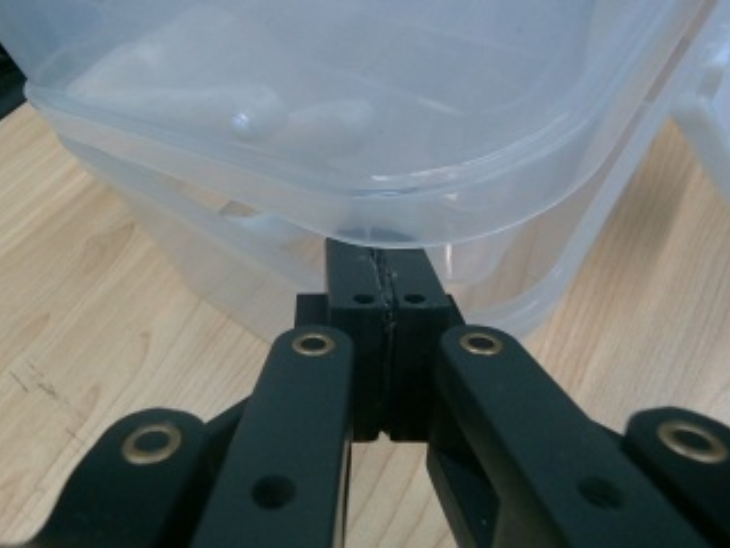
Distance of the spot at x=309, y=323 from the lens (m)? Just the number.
0.093
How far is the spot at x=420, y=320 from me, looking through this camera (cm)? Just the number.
8.6
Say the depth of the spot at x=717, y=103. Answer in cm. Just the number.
16.6
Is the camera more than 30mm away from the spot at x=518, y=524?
Yes
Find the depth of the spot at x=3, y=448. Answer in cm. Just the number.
20.9
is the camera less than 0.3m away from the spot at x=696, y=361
Yes
